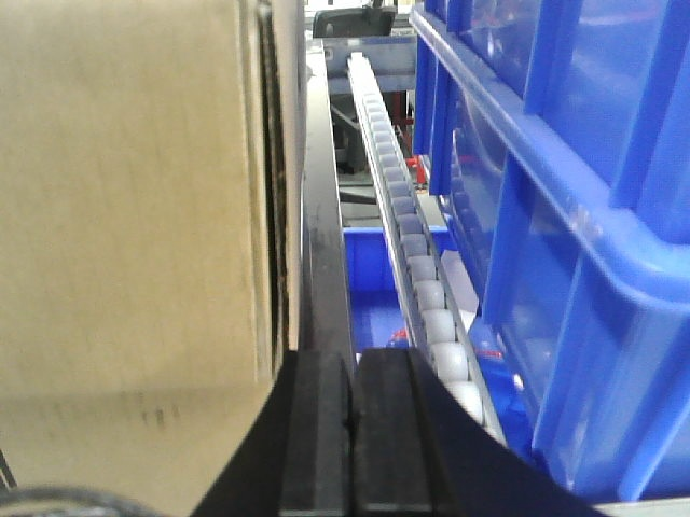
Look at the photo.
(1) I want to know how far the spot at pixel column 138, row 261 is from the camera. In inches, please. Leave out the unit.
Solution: 6.0
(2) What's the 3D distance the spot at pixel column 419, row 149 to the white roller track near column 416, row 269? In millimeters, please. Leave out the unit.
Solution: 213
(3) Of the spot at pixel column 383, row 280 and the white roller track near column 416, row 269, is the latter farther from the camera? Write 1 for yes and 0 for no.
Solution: 0
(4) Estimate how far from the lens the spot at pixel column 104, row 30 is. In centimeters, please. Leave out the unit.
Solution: 12.0
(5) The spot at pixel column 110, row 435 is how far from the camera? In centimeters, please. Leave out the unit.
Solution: 19.2
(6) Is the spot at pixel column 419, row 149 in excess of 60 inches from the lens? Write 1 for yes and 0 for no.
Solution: 0
